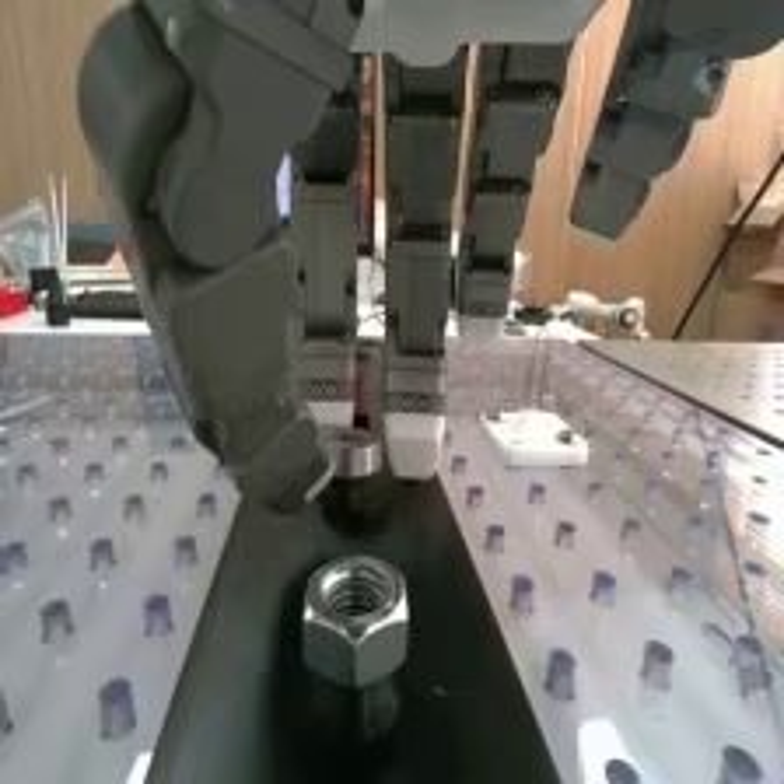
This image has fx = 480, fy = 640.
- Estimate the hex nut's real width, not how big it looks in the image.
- approx. 18 millimetres
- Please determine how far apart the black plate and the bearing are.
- approx. 58 millimetres
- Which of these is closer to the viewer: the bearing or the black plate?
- the black plate
